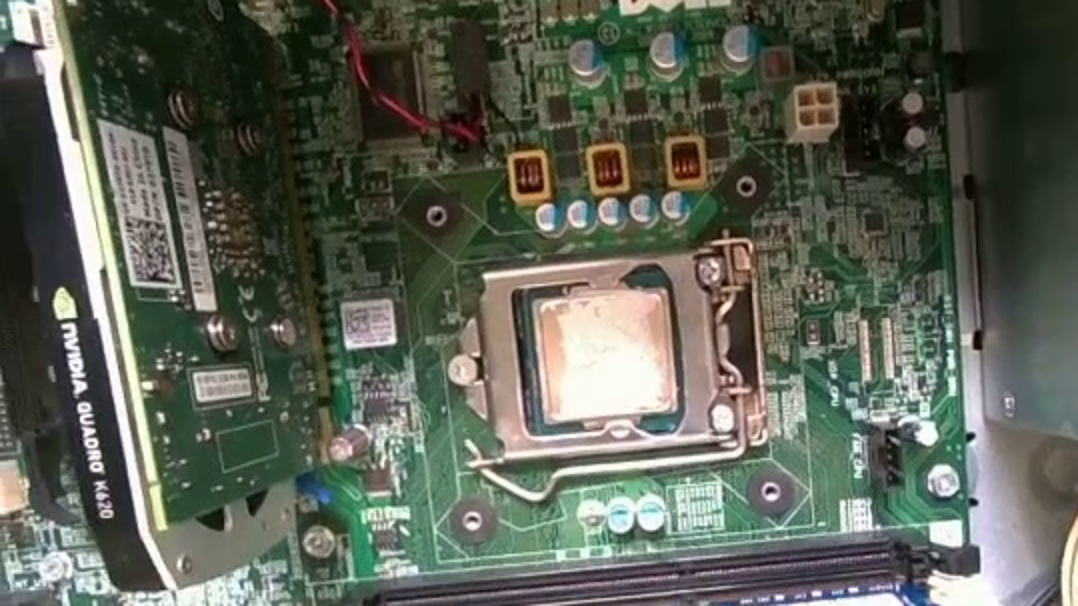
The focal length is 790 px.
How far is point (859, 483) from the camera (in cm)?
20.0
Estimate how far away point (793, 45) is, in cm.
18.8
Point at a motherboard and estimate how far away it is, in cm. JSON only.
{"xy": [535, 245], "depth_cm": 19.1}
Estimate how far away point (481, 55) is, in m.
0.186
